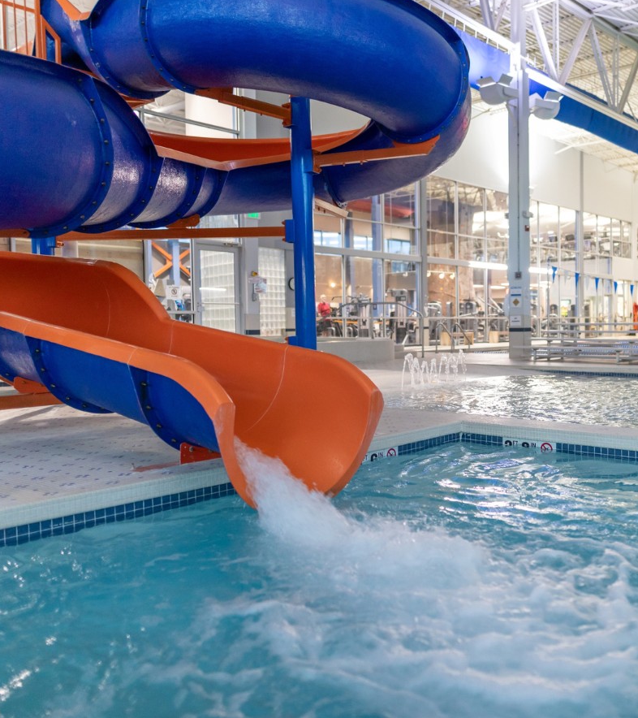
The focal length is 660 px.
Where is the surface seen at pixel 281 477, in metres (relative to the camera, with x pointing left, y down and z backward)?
(0.18, 0.57, -3.17)

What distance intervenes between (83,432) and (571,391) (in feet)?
15.8

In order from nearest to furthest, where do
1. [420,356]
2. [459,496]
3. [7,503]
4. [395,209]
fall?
[7,503]
[459,496]
[420,356]
[395,209]

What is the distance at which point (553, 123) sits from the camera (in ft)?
61.1

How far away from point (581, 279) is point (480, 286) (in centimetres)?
545

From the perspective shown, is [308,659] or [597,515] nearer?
[308,659]

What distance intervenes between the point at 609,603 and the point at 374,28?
256 centimetres

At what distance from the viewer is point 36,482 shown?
3106 mm

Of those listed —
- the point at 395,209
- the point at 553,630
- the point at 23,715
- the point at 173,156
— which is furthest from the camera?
the point at 395,209

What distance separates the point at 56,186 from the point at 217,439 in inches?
63.0

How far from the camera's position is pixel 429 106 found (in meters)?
3.42

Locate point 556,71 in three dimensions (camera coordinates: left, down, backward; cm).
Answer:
(-416, -503, -1160)

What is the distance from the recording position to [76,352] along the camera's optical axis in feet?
11.3

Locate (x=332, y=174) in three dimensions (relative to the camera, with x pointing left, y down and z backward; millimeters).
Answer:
(-107, -1469, -5268)

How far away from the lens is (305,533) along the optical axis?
2.80 meters

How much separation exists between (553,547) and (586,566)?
0.20m

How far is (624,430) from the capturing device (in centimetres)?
418

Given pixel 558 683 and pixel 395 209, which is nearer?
pixel 558 683

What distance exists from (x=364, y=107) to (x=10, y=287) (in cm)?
278

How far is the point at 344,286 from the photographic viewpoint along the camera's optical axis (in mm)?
15128

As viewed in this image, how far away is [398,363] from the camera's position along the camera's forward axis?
10689 mm

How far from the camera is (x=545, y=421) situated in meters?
4.65

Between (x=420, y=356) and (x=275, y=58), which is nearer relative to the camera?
(x=275, y=58)
